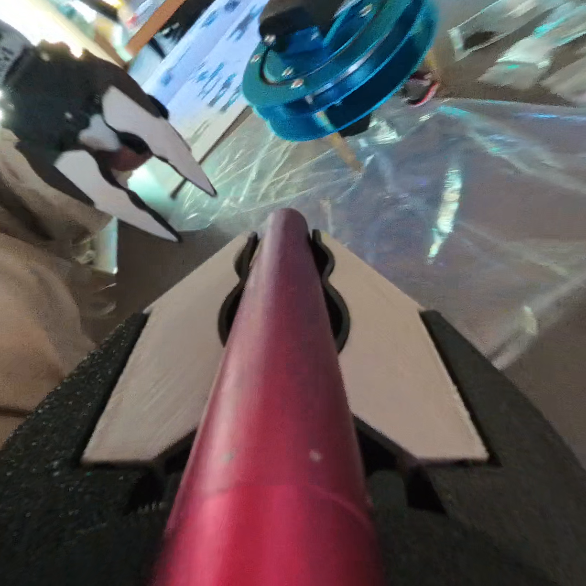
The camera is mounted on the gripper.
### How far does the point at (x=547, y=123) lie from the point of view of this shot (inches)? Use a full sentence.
The estimated depth of the point at (x=547, y=123) from the camera is 7.5 in.

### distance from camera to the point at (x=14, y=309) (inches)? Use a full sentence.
The depth of the point at (x=14, y=309) is 12.8 in.

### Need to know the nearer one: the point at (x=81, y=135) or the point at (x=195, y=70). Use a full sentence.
Of the point at (x=81, y=135) and the point at (x=195, y=70), the lower depth value goes to the point at (x=81, y=135).

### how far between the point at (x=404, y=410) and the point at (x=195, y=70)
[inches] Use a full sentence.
The distance of the point at (x=404, y=410) from the point at (x=195, y=70) is about 23.3 in.

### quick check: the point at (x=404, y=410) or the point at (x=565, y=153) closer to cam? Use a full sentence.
Comparing the point at (x=404, y=410) and the point at (x=565, y=153), the smaller distance from the camera belongs to the point at (x=404, y=410).

